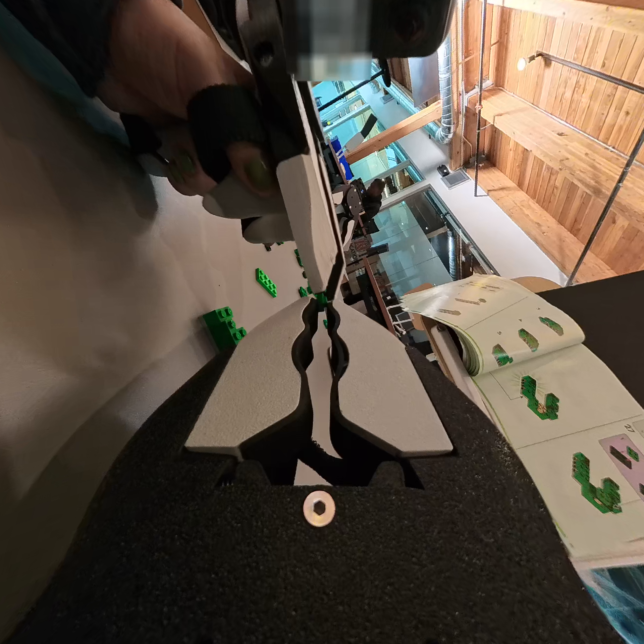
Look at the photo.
- What's the range from the camera to the point at (124,63)?
(A) 18.3cm
(B) 12.2cm
(C) 27.5cm
(D) 8.1cm
- B
- What's the range from the camera to the instruction booklet at (522,383)?
(A) 35.1cm
(B) 138.6cm
(C) 275.3cm
(D) 69.8cm
- A
- What's the range from the camera to the point at (83,293)?
(A) 20.3cm
(B) 5.8cm
(C) 10.8cm
(D) 38.1cm
- C
- What's the range from the camera to the point at (535,383)?
(A) 16.9cm
(B) 35.0cm
(C) 8.1cm
- B
